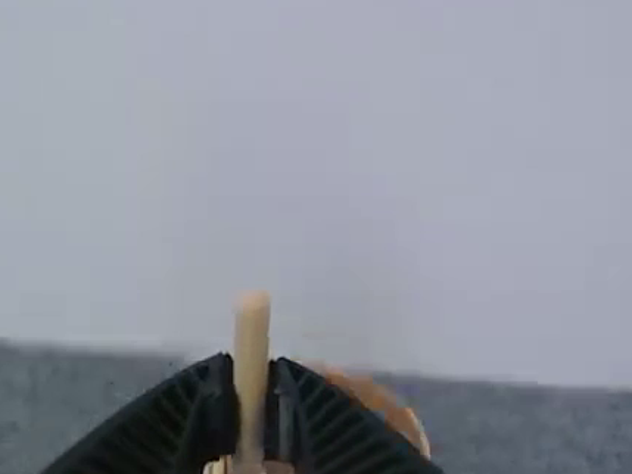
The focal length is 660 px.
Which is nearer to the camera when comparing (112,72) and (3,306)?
(112,72)

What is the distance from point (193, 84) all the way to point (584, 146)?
0.263 metres

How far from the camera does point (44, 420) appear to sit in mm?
439

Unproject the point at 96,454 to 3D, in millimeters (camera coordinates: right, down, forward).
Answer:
(-31, 31, 93)

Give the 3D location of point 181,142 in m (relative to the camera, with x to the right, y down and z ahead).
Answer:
(-0.087, -0.061, 0.427)

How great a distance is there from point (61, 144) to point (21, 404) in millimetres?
179

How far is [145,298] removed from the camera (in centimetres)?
49.1

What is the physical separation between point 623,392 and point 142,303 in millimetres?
420

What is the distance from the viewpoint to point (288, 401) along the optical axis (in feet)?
0.371

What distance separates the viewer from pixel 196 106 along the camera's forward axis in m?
0.415

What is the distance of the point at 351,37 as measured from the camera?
1.322 feet

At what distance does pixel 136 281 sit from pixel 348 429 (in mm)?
401

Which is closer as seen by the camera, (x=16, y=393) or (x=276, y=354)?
(x=16, y=393)

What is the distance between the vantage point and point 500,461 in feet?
1.620

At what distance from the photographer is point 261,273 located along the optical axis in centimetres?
48.8

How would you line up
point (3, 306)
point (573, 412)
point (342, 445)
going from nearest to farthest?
point (342, 445), point (3, 306), point (573, 412)

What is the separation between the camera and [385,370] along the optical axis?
0.553 m

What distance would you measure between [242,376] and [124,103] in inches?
12.70

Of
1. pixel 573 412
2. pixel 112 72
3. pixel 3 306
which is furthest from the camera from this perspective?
pixel 573 412

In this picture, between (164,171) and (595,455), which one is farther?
(595,455)

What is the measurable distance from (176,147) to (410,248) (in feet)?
0.600

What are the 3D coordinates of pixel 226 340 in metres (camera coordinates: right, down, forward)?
(-0.071, 0.082, 0.519)

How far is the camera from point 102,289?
1.584ft
